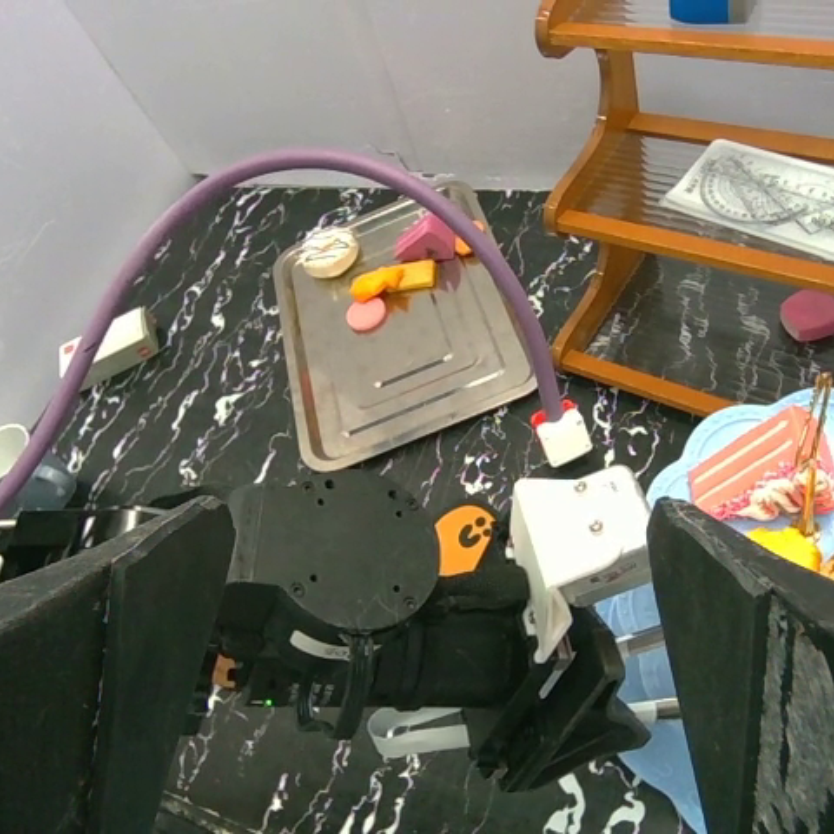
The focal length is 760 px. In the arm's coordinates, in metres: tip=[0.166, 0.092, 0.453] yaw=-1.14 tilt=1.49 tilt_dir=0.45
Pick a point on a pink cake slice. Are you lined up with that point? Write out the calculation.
Pink cake slice: pixel (746, 485)
Spot straight below the gripper: (657, 819)
Error right in the image ~ 0.082 m
Error up in the image ~ 0.113 m
Image right, in the arm's axes = (cos(yaw), sin(yaw)) = (cos(-1.14), sin(-1.14)) = (0.418, -0.909)
Image up, in the arm's axes = (-sin(yaw), cos(yaw)) = (0.909, 0.418)
Move = error right * image right + error up * image up = 0.082 * (0.418, -0.909) + 0.113 * (0.909, 0.418) = (0.137, -0.027) m
New position = tip + move = (0.166, 0.092) + (0.137, -0.027) = (0.303, 0.065) m
Distance to move = sqrt(0.137**2 + (-0.027)**2) = 0.140 m
Lined up (within 0.02 m)? 0.140 >= 0.02, so no
